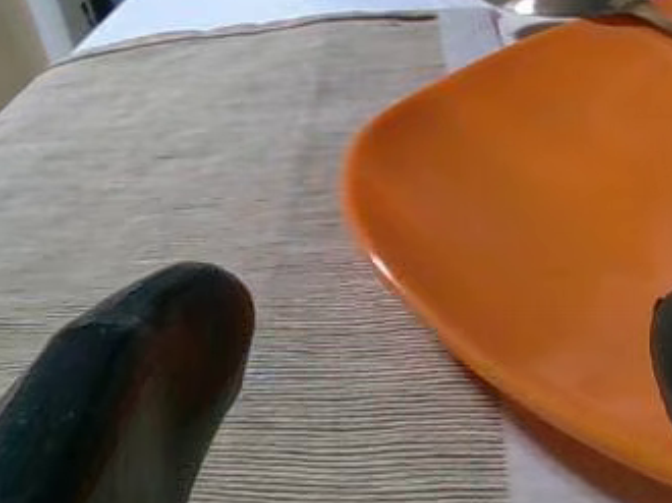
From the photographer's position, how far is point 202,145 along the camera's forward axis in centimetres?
25.5

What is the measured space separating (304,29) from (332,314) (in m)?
0.19

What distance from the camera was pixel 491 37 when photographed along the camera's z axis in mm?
296

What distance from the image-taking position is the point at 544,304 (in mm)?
160

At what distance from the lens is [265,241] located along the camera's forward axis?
203mm

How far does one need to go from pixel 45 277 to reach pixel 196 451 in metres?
0.12

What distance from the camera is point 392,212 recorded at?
0.18 meters

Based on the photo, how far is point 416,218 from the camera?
7.02 inches

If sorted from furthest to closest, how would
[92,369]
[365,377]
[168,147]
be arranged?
[168,147]
[365,377]
[92,369]

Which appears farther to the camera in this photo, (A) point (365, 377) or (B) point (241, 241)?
(B) point (241, 241)

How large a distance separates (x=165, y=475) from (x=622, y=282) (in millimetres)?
110

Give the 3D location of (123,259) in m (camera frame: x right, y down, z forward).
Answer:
(-0.053, 0.002, 0.206)

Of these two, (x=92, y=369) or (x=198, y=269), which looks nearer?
(x=92, y=369)

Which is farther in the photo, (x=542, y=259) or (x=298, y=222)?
(x=298, y=222)

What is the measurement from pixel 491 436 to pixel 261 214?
0.10 meters

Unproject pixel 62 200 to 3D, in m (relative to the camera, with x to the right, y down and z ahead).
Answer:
(-0.079, -0.015, 0.239)

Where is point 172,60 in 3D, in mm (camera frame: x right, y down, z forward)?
(-65, -77, 326)

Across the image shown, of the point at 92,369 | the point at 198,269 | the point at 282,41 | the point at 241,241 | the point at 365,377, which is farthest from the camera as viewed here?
the point at 282,41

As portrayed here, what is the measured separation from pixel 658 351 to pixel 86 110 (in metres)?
0.24

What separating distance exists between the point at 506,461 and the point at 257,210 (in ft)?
0.34

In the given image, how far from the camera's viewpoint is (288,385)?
0.16 metres

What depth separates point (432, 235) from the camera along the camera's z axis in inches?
6.88

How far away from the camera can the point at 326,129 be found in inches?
9.88
